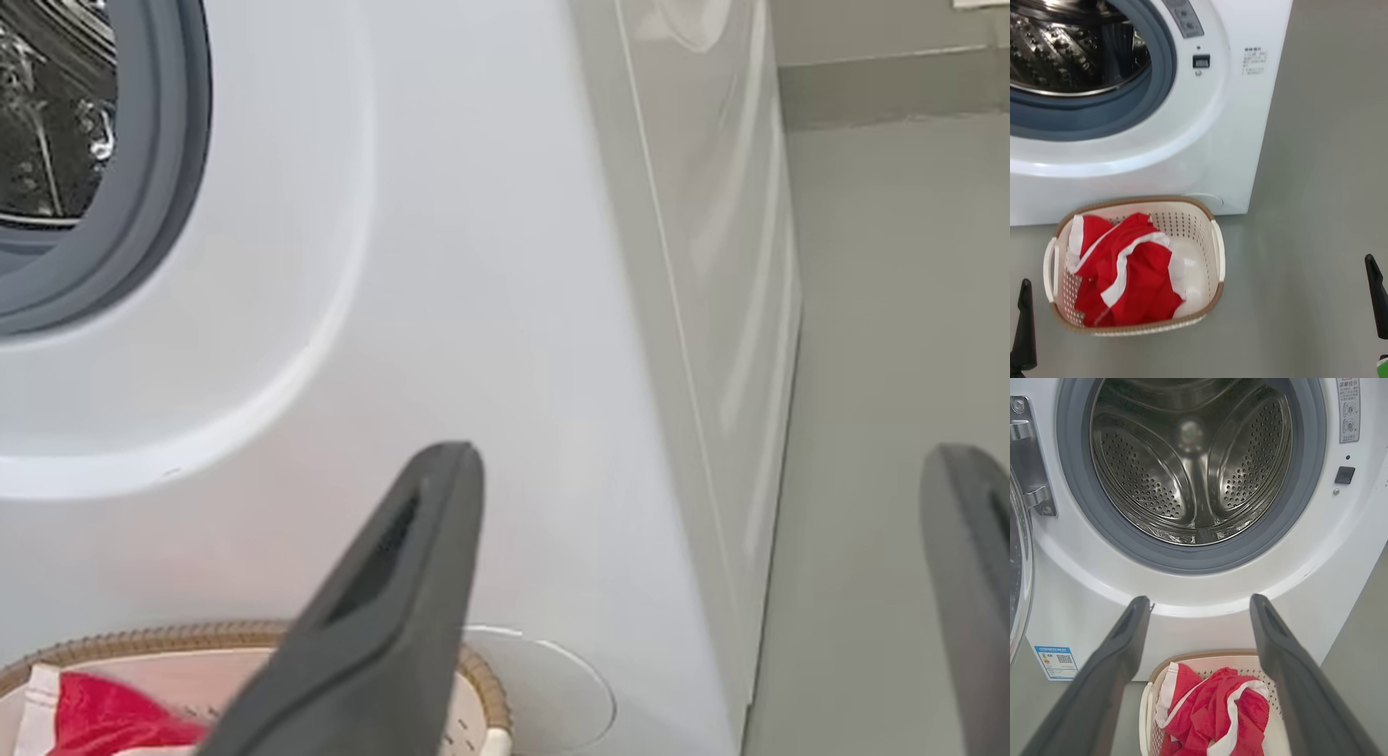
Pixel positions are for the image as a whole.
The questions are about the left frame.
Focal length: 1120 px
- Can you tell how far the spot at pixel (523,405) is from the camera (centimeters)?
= 43.4
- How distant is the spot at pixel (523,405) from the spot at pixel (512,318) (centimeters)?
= 4.0
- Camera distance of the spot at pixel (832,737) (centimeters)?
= 57.7
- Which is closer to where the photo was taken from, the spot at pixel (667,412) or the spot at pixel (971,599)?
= spot at pixel (971,599)
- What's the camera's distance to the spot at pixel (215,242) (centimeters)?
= 45.0
